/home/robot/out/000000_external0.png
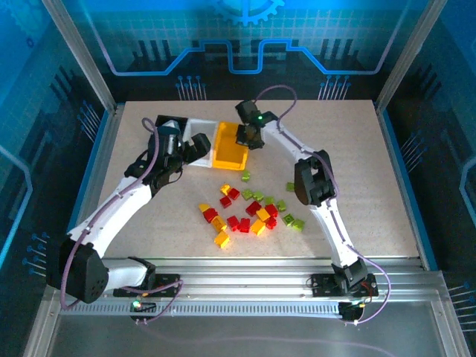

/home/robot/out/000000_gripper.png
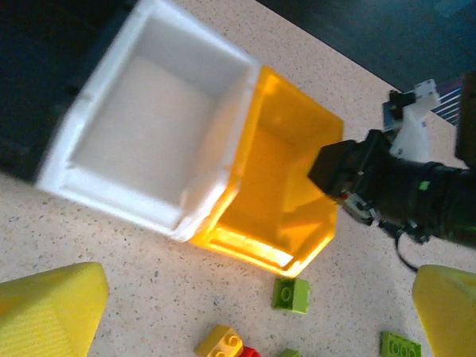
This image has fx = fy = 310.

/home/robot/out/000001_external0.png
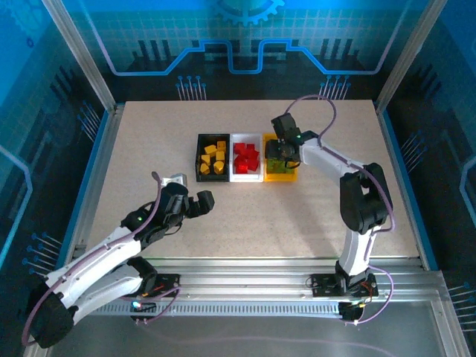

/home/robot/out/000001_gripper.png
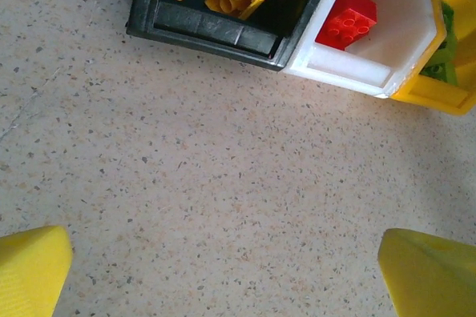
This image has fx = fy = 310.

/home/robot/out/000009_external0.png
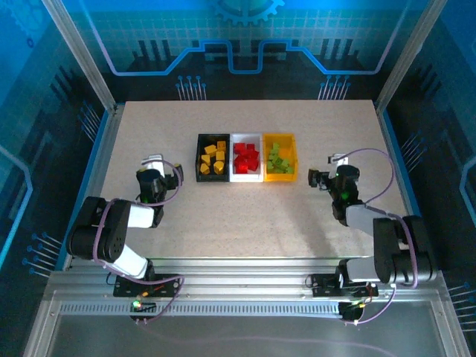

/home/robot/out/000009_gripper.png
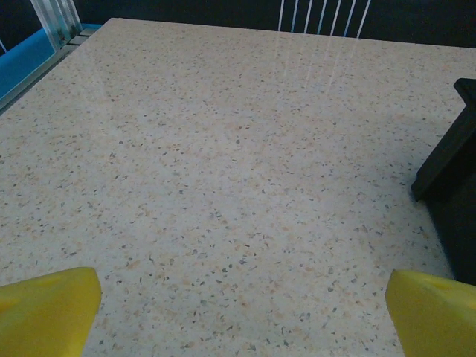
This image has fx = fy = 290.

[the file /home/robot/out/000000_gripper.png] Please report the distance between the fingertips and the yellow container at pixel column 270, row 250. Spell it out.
Twenty-one centimetres
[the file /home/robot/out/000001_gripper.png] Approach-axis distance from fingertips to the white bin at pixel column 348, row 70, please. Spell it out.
Nineteen centimetres
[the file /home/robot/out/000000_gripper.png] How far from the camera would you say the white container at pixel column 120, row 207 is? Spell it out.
Twenty-four centimetres
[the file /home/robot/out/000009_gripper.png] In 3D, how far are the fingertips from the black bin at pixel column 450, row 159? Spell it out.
Sixteen centimetres
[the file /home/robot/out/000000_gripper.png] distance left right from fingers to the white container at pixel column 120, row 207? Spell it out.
Left: eleven centimetres
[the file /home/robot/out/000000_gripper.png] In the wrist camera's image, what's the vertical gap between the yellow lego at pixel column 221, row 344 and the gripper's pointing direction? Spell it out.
Down: nineteen centimetres
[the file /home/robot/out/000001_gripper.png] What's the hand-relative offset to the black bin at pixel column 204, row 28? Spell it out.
Left: one centimetre, up: four centimetres, forward: fifteen centimetres
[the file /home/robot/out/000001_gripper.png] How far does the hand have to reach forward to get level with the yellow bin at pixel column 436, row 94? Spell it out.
Twenty-three centimetres
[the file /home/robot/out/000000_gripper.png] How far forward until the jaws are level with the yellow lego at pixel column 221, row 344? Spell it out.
Ten centimetres
